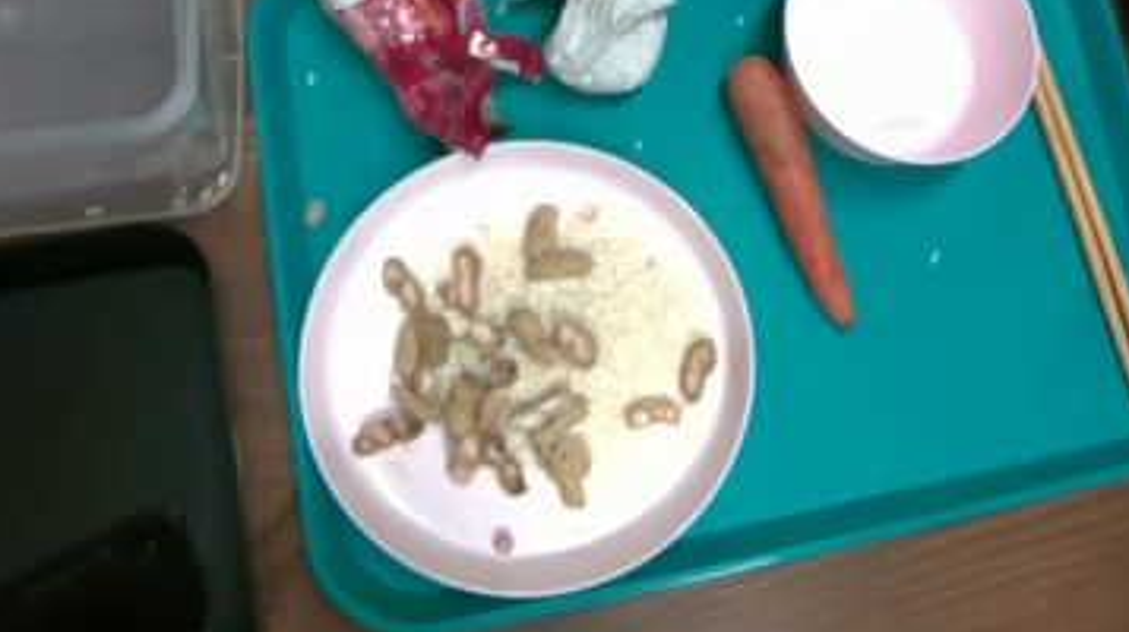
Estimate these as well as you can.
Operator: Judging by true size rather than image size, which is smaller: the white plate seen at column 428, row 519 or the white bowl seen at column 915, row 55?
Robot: the white bowl
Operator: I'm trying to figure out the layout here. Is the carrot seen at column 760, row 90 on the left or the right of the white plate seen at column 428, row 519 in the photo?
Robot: right
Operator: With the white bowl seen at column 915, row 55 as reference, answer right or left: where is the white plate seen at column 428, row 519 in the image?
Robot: left
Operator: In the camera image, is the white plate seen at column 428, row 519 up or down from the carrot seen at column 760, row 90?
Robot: down
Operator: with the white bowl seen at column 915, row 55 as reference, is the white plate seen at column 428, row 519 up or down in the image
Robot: down
